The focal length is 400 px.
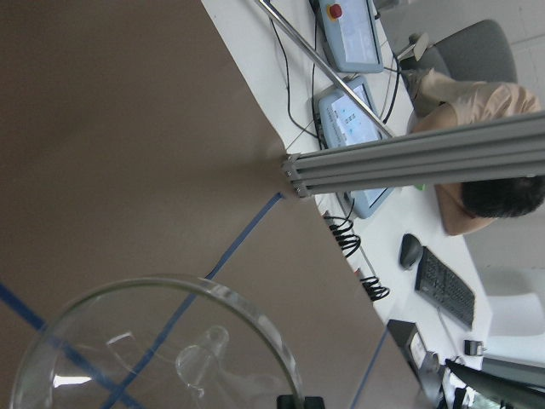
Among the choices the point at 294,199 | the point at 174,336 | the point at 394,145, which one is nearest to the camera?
the point at 174,336

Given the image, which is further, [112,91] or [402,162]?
[402,162]

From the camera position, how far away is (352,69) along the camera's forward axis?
2.996 ft

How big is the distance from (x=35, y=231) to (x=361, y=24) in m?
0.873

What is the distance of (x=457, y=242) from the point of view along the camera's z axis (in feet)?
4.708

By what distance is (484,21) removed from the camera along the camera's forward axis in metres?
1.625

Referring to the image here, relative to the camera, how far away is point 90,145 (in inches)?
15.93

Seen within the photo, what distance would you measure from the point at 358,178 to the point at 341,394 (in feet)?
1.306

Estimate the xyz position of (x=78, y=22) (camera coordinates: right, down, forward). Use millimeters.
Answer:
(-198, -188, 402)

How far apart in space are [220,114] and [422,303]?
36.82 inches

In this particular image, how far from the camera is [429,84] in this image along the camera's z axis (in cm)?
152.8

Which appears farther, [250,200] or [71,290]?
[250,200]

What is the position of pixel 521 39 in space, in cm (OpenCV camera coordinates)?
(130.1, -87.5, 206.0)

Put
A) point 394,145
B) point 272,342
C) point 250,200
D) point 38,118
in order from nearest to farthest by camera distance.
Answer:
point 272,342 < point 38,118 < point 394,145 < point 250,200

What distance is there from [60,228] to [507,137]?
45.0 cm

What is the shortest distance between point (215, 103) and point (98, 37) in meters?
0.159

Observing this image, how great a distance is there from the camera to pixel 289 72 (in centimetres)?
79.6

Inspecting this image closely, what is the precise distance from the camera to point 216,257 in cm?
51.1

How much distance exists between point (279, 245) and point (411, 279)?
2.240 ft

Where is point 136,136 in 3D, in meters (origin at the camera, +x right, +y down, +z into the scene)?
(-0.152, -0.078, 0.442)

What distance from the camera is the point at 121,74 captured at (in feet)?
1.419

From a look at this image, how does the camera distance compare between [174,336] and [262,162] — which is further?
[262,162]

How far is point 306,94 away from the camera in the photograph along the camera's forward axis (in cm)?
83.3
